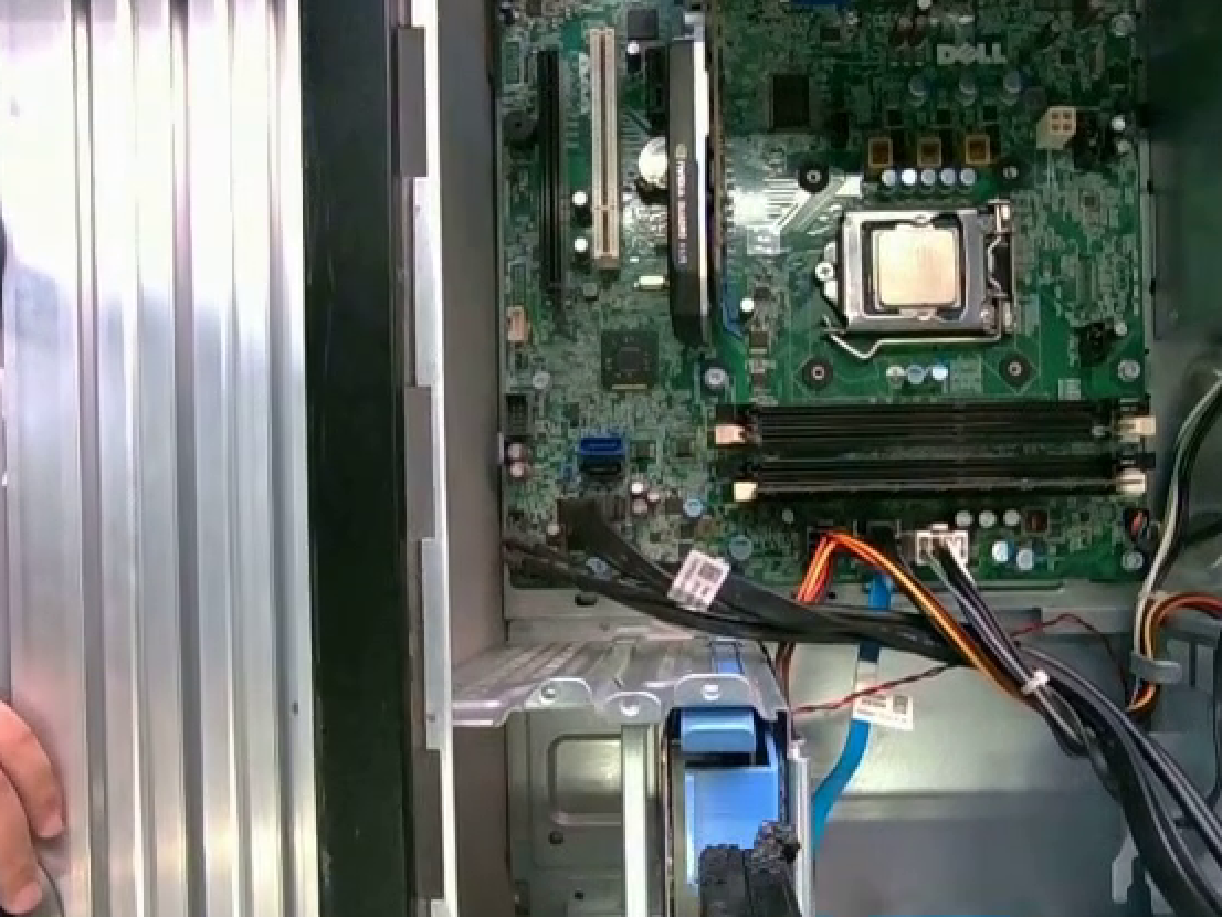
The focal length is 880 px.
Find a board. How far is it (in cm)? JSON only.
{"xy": [820, 82], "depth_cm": 33.1}
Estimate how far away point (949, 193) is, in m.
0.329
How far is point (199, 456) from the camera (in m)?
0.354
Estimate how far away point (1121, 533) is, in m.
0.332
